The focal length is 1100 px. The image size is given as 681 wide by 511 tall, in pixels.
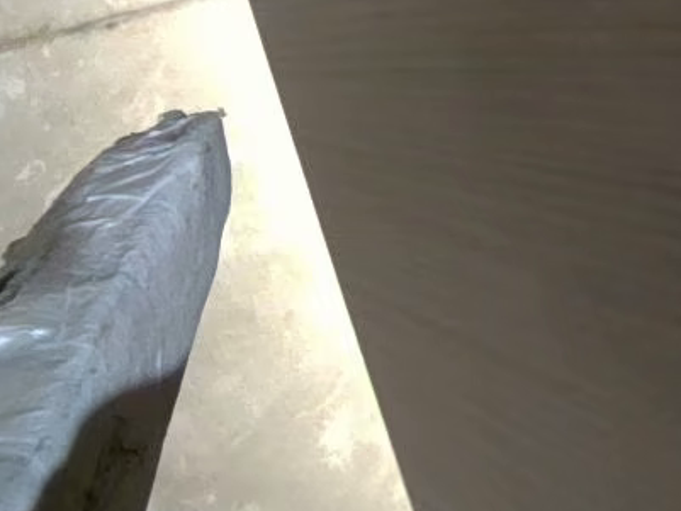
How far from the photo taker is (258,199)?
0.560m

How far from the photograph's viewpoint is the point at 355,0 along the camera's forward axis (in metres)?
0.252

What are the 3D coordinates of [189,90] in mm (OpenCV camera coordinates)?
(-69, -80, 551)

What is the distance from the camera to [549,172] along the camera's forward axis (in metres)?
0.203

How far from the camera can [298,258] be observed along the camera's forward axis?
57.3cm

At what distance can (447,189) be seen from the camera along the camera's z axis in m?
0.247

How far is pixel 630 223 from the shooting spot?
0.183 meters

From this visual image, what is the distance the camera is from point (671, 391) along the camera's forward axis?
19.3 centimetres

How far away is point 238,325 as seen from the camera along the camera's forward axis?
0.572 meters

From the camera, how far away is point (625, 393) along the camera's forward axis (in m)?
0.207

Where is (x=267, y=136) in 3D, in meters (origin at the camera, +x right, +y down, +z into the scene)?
(-0.033, -0.059, 0.558)

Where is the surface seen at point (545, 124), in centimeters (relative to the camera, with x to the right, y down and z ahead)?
(3.8, -2.4, 19.6)

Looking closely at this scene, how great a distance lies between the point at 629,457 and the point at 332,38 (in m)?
0.126
